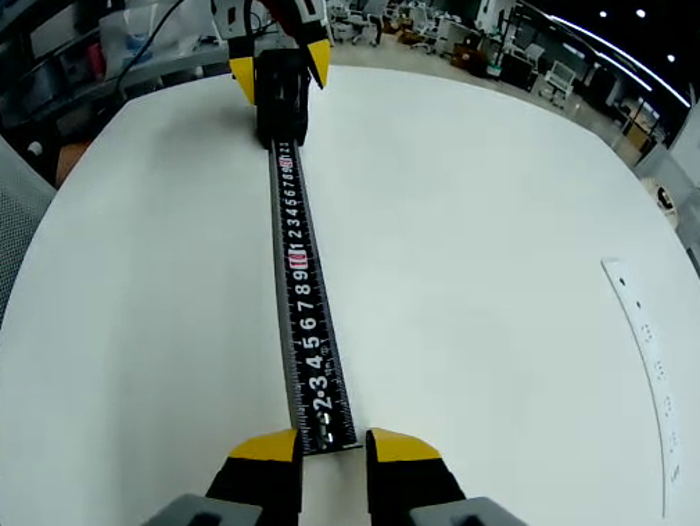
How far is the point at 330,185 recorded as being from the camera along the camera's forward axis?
8.70 inches

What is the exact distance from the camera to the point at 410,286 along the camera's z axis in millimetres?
174

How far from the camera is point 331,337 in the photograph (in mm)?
136

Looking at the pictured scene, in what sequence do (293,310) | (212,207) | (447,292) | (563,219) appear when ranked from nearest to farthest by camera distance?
(293,310), (447,292), (212,207), (563,219)

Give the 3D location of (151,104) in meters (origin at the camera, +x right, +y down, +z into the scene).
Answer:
(-0.296, -0.252, 0.325)

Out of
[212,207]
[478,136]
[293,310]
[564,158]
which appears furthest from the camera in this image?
[564,158]

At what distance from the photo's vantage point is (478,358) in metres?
0.150

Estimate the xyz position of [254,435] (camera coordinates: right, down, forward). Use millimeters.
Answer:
(-45, 79, 114)

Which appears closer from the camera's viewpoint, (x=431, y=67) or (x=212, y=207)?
(x=212, y=207)

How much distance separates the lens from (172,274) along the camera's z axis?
160 millimetres

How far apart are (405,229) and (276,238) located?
88 millimetres

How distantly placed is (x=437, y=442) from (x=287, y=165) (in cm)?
21.1

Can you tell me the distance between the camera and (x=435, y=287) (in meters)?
0.175

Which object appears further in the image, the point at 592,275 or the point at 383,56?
the point at 383,56

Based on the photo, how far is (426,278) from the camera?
0.586ft

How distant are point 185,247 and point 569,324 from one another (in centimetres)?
27.9

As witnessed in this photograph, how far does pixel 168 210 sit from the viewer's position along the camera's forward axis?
19.1 cm

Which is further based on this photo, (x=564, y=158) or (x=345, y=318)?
(x=564, y=158)

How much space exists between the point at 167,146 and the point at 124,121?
6.69 inches

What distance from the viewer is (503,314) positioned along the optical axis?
17.0cm

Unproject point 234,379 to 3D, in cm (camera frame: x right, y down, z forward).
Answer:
(-5.7, 5.7, 12.9)

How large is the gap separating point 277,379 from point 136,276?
11.8 centimetres

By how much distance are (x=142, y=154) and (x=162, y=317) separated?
0.682ft
